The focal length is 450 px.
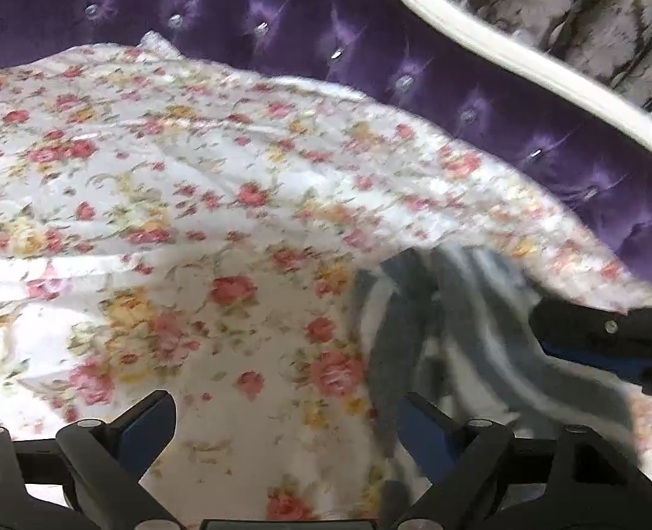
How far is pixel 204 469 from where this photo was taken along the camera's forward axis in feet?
0.56

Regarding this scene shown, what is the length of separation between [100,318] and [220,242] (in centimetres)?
8.7

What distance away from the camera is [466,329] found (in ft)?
0.82

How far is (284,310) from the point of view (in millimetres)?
241

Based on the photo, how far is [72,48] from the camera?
1.319ft

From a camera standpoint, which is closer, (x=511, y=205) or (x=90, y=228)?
(x=90, y=228)

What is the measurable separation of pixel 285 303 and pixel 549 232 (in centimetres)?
37.6

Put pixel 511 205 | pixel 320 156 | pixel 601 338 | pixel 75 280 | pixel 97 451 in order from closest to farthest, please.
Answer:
1. pixel 97 451
2. pixel 601 338
3. pixel 75 280
4. pixel 320 156
5. pixel 511 205

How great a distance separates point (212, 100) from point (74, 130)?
0.15m

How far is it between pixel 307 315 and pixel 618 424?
0.23 m

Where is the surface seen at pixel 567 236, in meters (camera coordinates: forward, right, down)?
(0.494, 0.300, -0.040)

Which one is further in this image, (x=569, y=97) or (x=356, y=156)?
(x=569, y=97)

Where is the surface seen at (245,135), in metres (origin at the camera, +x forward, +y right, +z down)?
(0.359, -0.065, -0.109)

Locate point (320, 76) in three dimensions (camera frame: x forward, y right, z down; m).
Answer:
(0.531, -0.004, -0.239)

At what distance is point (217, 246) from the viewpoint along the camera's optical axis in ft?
0.84

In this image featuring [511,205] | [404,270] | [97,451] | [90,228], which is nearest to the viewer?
[97,451]

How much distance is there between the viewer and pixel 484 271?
29.3cm

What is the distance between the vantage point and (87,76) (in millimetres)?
362

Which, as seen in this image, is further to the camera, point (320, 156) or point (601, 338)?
point (320, 156)

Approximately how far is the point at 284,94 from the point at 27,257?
0.33 metres

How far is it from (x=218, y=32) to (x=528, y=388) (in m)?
0.51

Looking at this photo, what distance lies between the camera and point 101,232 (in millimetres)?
237

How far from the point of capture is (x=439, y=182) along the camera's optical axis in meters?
0.44
